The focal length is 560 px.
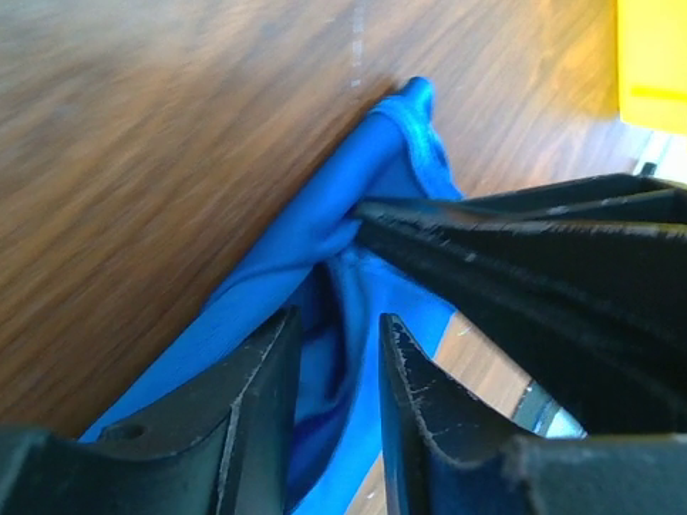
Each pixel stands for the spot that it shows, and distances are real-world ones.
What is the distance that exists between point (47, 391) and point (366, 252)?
0.083m

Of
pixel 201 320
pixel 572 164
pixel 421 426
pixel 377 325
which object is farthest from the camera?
pixel 572 164

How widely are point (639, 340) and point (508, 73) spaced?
6.46 inches

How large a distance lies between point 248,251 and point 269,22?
54 millimetres

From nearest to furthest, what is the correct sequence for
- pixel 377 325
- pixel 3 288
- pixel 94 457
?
pixel 94 457 < pixel 3 288 < pixel 377 325

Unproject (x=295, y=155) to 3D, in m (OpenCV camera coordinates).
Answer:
(-0.012, -0.026, 0.141)

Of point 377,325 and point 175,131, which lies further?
point 377,325

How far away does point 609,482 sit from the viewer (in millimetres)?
32

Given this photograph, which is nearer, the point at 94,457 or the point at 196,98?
the point at 94,457

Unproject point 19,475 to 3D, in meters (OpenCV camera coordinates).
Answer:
(-0.019, 0.013, 0.035)

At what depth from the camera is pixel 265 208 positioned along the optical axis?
0.456 feet

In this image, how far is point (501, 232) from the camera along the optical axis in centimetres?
11.7

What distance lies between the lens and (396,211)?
0.474ft

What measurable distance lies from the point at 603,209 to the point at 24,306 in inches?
4.87

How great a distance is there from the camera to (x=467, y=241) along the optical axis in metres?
0.125

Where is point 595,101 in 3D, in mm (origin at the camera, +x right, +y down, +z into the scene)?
(164, -101, 348)

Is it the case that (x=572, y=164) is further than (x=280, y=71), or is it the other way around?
(x=572, y=164)

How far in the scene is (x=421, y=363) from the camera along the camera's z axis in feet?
0.342

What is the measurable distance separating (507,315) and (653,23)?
0.959ft

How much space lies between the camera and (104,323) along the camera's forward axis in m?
0.113

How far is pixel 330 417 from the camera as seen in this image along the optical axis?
0.158 meters

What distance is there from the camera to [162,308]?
0.123 m
